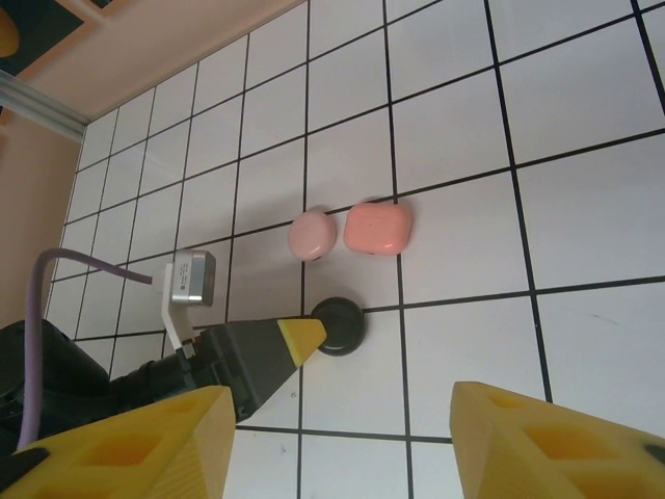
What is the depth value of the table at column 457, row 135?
Approx. 13.9in.

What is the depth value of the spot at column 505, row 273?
Approx. 11.9in.

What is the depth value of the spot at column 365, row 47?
Approx. 17.3in.

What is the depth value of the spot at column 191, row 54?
Approx. 25.0in.

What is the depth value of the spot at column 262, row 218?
Approx. 17.8in.

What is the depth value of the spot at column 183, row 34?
Approx. 23.9in.

